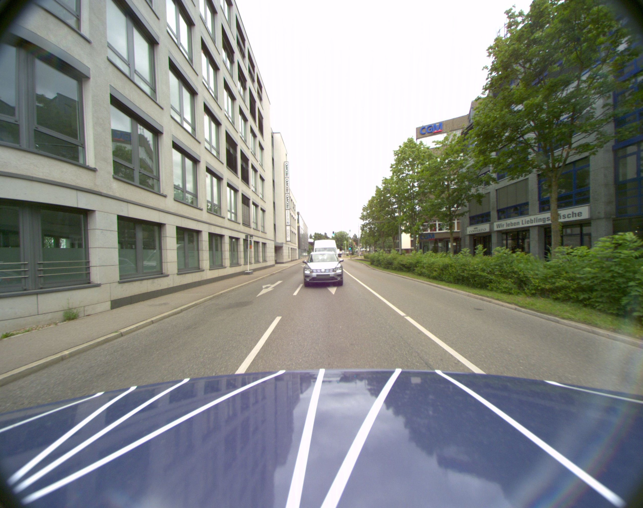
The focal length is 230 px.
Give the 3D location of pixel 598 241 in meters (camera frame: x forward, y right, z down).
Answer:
(12.65, 15.45, -0.86)

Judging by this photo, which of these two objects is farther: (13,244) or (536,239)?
(536,239)

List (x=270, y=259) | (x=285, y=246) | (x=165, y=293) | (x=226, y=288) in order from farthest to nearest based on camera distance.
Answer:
(x=285, y=246)
(x=270, y=259)
(x=226, y=288)
(x=165, y=293)

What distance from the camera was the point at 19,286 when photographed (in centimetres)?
492

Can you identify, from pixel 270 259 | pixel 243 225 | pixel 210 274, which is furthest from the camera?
pixel 270 259

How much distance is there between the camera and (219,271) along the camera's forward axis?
13208mm

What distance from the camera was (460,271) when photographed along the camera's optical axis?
9120 millimetres

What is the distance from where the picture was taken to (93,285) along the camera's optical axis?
6.04m

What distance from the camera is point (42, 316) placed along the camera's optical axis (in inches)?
200

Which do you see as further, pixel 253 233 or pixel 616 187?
pixel 253 233

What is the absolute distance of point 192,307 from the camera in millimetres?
7294

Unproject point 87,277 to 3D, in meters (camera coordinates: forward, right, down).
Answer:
(6.01, -6.26, 0.56)

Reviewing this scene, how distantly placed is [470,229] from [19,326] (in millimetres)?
28643

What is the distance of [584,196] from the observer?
13413mm

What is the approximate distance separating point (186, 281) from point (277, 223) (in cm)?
2641

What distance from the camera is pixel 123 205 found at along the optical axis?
6.91 m

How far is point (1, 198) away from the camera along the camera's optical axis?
459cm

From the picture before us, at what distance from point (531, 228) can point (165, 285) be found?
2304 cm

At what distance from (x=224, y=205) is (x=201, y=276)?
5.16 m

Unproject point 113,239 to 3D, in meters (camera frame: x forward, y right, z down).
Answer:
(6.59, -6.11, -0.49)

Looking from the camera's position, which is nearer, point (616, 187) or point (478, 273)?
point (478, 273)

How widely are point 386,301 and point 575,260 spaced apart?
4.71 meters

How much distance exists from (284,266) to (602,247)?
1024 inches
